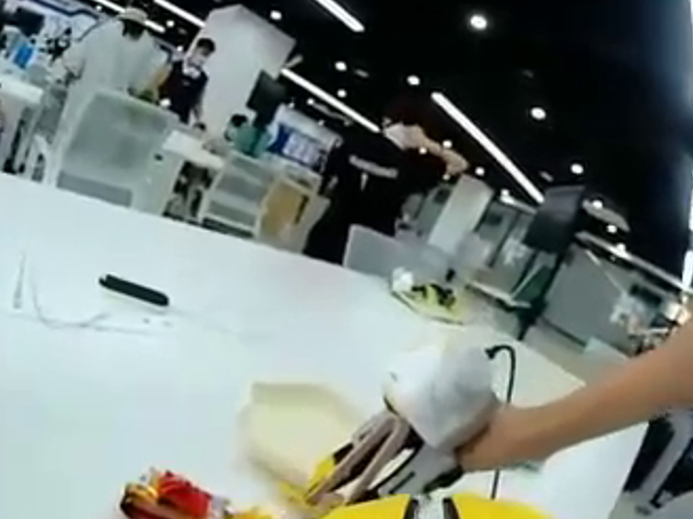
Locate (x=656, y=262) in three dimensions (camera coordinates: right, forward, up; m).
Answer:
(3.814, 4.611, 0.006)

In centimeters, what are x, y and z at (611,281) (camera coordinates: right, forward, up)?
(315.8, 469.5, -24.0)

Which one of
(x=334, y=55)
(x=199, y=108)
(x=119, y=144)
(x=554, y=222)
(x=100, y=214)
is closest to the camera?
(x=100, y=214)

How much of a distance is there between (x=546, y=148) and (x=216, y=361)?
5.27 meters

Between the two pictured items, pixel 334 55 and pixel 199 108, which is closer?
pixel 199 108

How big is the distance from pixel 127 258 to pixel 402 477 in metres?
0.66

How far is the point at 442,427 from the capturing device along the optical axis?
297mm

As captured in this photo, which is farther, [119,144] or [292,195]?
[292,195]

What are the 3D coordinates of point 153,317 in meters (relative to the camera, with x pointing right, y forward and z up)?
(-0.286, 0.611, -0.080)

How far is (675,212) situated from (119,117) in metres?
5.40

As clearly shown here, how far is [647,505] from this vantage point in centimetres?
215.4

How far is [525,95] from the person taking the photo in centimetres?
429.3

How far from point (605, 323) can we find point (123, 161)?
5.12 m

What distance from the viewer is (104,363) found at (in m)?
0.45

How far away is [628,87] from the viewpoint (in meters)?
3.09

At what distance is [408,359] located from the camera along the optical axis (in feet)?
1.03

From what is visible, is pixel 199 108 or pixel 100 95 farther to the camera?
pixel 199 108

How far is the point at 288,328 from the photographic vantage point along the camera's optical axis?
2.719 ft

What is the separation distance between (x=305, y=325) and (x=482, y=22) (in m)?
3.62

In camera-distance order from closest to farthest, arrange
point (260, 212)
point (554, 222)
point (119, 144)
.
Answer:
point (119, 144), point (554, 222), point (260, 212)

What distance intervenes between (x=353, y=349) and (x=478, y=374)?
1.967ft

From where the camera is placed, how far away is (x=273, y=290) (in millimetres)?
1016

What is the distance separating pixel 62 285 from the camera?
1.803ft
